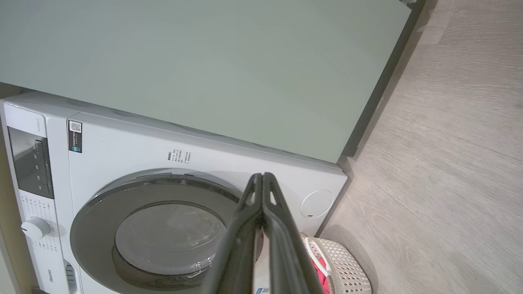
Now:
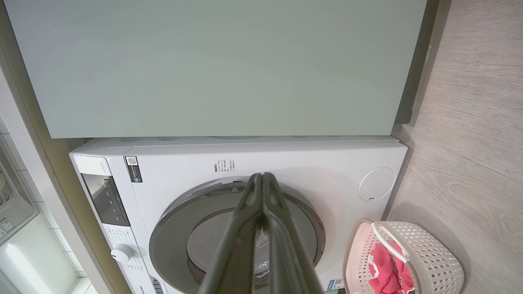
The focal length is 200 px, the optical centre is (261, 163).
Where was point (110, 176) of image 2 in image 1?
[44, 138]
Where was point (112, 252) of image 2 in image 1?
[24, 225]
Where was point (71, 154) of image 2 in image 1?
[2, 102]
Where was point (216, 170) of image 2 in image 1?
[169, 159]
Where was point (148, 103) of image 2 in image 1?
[111, 71]
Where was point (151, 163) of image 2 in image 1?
[98, 135]
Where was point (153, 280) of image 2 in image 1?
[67, 265]
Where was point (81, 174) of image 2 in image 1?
[8, 128]
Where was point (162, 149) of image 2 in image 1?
[114, 123]
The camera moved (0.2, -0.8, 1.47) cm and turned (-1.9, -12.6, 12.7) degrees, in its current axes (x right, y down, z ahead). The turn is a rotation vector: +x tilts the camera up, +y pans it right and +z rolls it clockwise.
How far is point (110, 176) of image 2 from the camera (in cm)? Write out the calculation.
Match in image 1: (44, 138)
Lens distortion: too large to triangulate
Depth by eye: about 46.8 cm
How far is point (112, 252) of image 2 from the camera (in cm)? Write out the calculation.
Match in image 1: (24, 225)
Lens distortion: too large to triangulate
Depth by eye: about 55.6 cm
